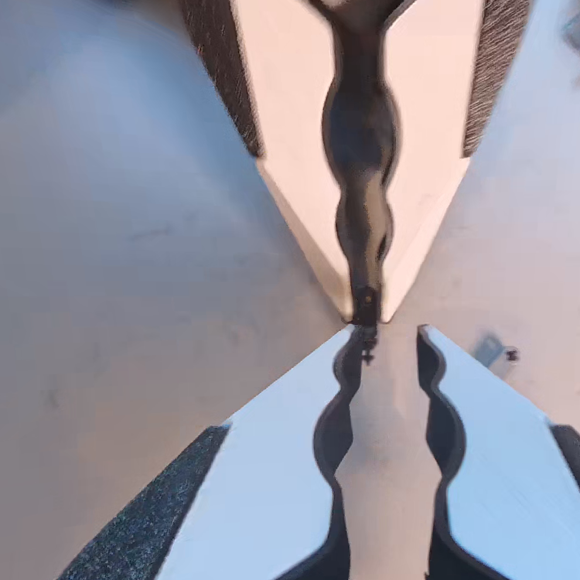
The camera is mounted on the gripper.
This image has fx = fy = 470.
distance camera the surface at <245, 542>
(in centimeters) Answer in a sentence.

From the viewpoint of this photo, the surface at <245, 542> is 6.9 cm away.

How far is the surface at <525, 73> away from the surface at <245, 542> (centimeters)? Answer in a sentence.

The actual distance between the surface at <525, 73> and the surface at <245, 542> is close to 22.6 cm.

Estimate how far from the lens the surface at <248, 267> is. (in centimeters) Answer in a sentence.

The camera is separated from the surface at <248, 267> by 20.1 cm.

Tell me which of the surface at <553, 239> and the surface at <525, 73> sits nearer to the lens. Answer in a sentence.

In this photo, of the surface at <553, 239> and the surface at <525, 73>, the one closer to the camera is the surface at <553, 239>.

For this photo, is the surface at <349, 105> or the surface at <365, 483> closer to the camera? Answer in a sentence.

In the comparison between the surface at <349, 105> and the surface at <365, 483>, the closer to the camera is the surface at <365, 483>.

